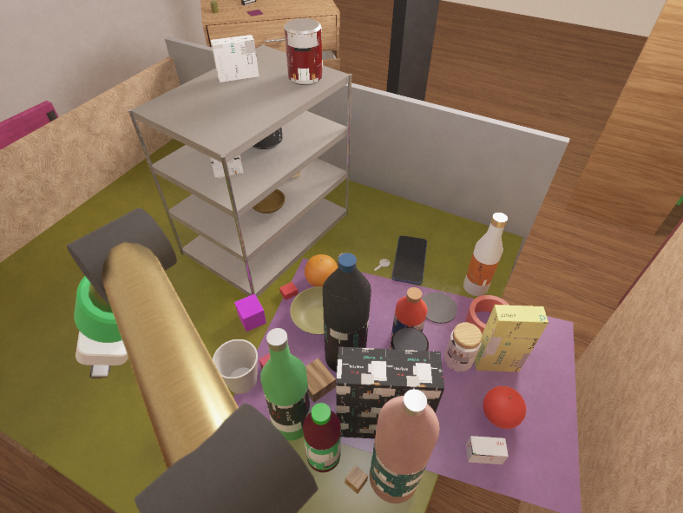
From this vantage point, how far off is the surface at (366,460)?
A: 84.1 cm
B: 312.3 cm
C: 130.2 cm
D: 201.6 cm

A

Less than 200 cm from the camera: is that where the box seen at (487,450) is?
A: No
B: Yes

B

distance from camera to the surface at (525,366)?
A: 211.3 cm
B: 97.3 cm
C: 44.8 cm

B

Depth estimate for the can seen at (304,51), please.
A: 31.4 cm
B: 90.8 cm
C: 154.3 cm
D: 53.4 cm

B

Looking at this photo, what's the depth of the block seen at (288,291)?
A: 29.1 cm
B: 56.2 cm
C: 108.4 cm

C

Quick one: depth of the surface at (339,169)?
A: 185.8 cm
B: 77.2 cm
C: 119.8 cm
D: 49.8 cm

C

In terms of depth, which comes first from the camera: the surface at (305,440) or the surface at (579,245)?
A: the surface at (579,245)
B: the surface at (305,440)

B

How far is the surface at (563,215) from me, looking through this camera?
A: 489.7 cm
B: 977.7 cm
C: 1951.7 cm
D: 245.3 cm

D

